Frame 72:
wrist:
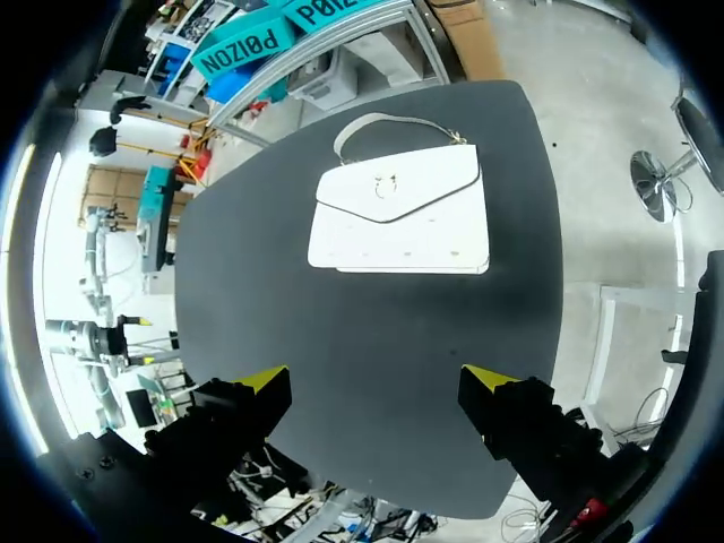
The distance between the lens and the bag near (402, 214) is 22.4 cm.
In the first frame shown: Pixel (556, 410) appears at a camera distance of 5.3 cm.
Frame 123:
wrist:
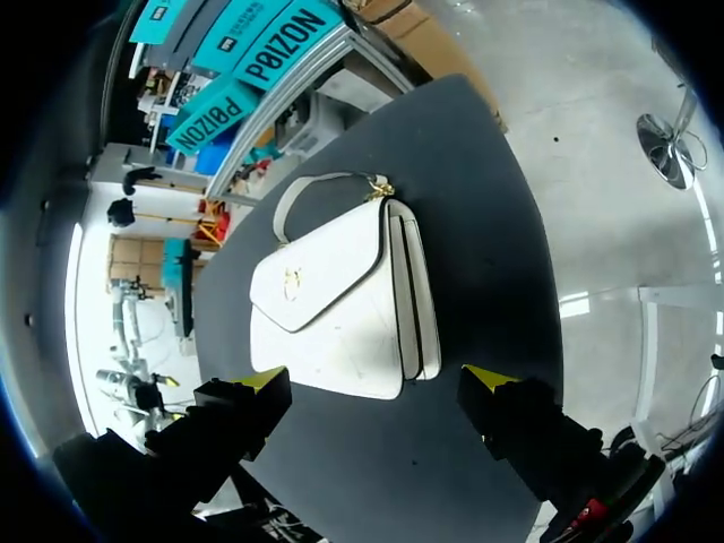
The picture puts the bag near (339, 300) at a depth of 15.7 cm.
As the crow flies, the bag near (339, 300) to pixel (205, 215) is 394.5 cm.
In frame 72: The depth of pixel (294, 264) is 37.6 cm.
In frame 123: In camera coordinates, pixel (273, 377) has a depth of 9.3 cm.
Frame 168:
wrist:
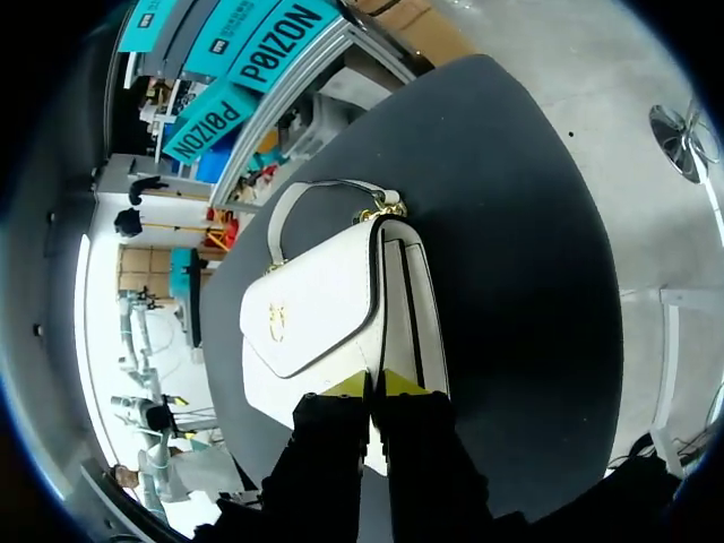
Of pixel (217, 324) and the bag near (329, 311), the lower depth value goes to the bag near (329, 311).
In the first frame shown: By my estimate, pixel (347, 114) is 33.1 cm from the camera.
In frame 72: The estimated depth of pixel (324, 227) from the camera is 27.0 cm.
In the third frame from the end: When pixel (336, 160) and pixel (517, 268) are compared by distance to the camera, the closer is pixel (517, 268).
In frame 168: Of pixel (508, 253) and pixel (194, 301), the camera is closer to pixel (508, 253).
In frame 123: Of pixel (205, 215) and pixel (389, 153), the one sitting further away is pixel (205, 215).
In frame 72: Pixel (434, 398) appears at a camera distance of 26.4 cm.
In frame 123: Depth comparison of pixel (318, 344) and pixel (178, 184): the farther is pixel (178, 184).
